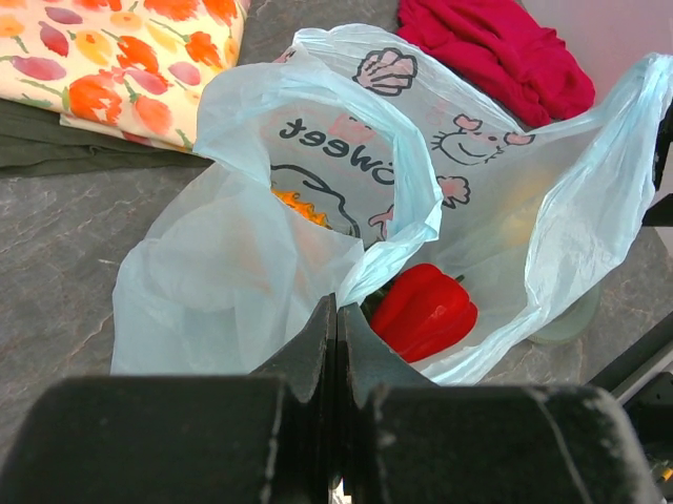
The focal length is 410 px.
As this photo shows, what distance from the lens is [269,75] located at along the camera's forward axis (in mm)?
174

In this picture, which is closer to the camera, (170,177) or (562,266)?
(562,266)

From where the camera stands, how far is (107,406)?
32 millimetres

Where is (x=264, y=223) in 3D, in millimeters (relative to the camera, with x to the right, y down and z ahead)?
(-39, -15, 208)

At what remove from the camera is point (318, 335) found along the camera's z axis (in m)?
0.105

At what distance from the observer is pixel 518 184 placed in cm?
32.1

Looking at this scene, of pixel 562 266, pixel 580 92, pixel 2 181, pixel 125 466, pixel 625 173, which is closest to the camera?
pixel 125 466

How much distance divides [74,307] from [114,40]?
224 millimetres

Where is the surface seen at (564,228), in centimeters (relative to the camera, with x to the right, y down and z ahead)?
(14.1, -1.6, 26.0)

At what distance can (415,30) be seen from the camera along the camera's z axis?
0.570m

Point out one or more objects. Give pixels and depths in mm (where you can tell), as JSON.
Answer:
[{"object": "plastic bag", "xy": [231, 274]}, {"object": "red pepper", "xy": [427, 309], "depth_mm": 358}, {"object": "pineapple", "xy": [303, 207]}]

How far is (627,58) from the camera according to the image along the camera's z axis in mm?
656

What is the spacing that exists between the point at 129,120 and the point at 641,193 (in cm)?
38.4

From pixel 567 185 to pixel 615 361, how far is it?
16.41 inches

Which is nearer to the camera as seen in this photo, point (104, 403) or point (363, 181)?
point (104, 403)

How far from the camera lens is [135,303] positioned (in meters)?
0.309

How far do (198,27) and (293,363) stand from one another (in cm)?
38.3

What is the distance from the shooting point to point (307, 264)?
0.186 metres
